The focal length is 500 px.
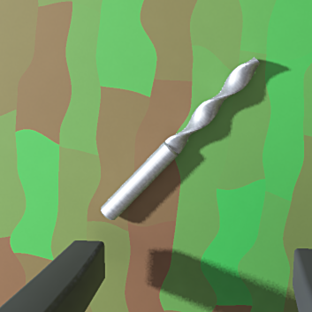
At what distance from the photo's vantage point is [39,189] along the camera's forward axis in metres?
0.16

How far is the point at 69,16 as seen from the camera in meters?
0.15

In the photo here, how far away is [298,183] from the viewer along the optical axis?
0.471 feet

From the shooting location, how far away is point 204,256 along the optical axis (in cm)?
15.3

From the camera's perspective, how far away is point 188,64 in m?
0.14

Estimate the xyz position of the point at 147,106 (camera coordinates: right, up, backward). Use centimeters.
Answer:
(-0.2, 1.5, -14.7)

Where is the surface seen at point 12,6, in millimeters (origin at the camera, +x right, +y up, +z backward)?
(-41, 43, -148)

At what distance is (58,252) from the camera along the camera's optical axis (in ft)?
0.53

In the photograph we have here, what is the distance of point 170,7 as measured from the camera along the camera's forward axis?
5.53 inches

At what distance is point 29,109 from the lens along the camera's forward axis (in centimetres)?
15.3

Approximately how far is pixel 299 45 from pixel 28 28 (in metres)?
0.08

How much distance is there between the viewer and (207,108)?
0.458 ft

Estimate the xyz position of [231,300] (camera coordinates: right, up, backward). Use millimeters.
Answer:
(24, -45, -154)
